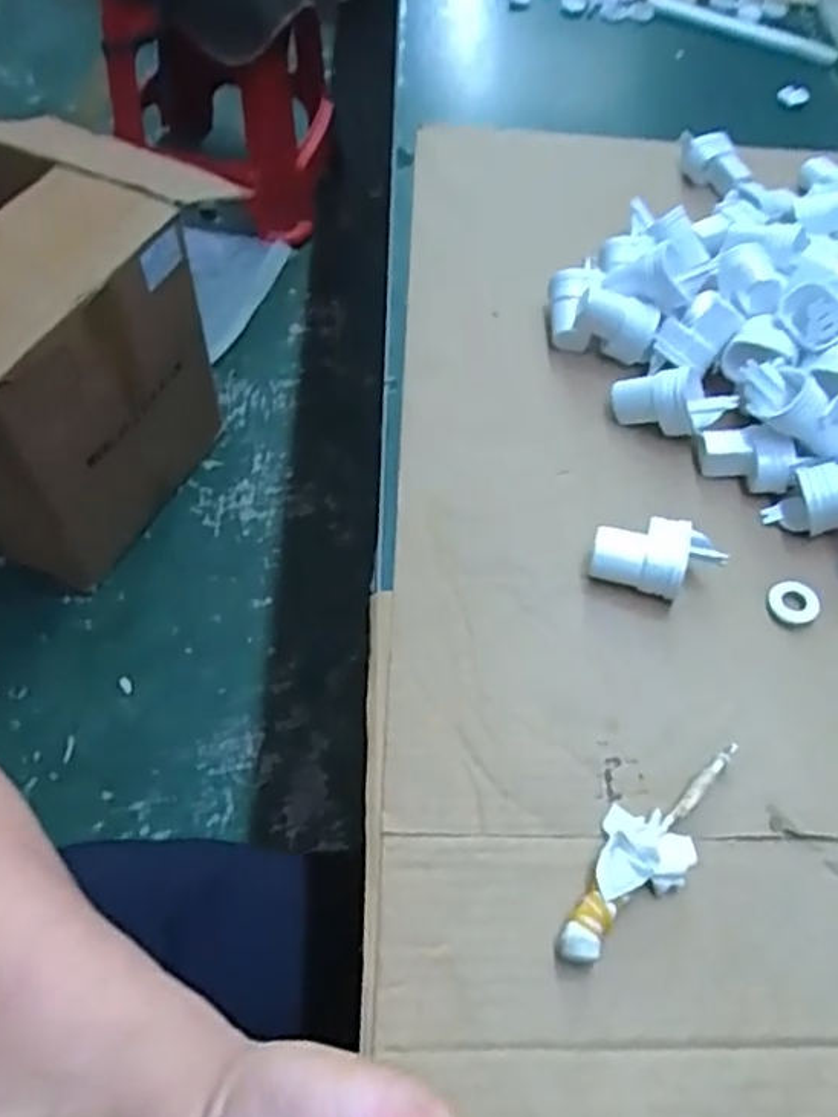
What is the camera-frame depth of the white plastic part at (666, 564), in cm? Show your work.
Edge pixels: (599, 527), (723, 564)
Real size across the line of sight ≈ 6.2 cm
Apparent size = √((723 - 599)² + (564 - 527)²) = 129 px
Focal length ≈ 860 px
Distance = focal length · real size / apparent size = 860 · 6.2 / 129 = 41.3 cm
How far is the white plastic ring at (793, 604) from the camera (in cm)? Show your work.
Edge pixels: (766, 604), (820, 604)
Real size across the line of sight ≈ 2.6 cm
Apparent size = 820 - 766 = 54 px
Distance = focal length · real size / apparent size = 860 · 2.6 / 54 = 41.4 cm
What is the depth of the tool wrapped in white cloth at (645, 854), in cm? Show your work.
Edge pixels: (734, 743), (561, 961)
Real size across the line of sight ≈ 10.9 cm
Apparent size = √((734 - 561)² + (961 - 743)²) = 278 px
Distance = focal length · real size / apparent size = 860 · 10.9 / 278 = 33.7 cm
